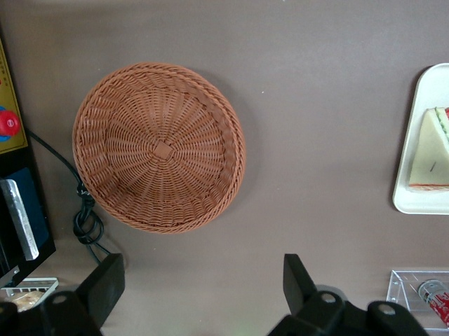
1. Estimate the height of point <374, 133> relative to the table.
0.000 m
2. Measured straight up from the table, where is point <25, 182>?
0.056 m
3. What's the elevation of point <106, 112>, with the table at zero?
0.020 m
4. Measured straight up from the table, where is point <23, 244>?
0.104 m
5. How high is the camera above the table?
0.486 m
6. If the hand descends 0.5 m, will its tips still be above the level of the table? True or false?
false
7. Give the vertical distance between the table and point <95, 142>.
0.025 m
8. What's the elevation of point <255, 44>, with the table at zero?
0.000 m
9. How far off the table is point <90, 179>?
0.050 m
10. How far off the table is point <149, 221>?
0.045 m
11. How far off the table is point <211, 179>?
0.015 m
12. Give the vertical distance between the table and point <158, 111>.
0.018 m
